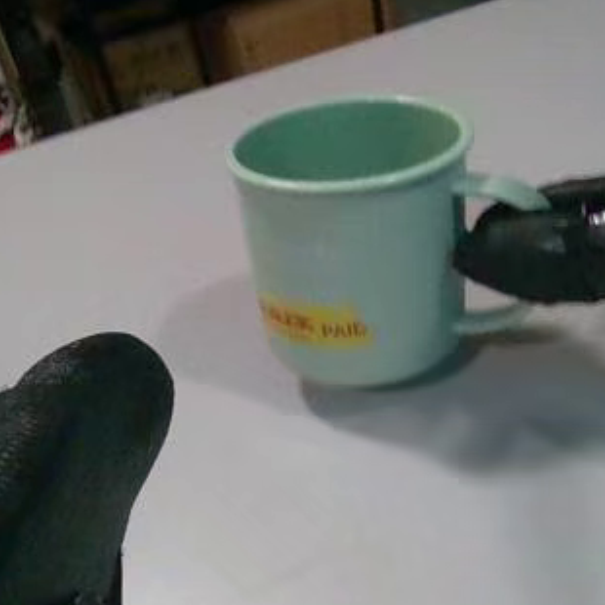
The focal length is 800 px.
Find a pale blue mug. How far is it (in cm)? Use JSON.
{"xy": [354, 184], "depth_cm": 25.0}
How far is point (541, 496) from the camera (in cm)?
24.8
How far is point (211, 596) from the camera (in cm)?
24.0
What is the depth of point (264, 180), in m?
0.260
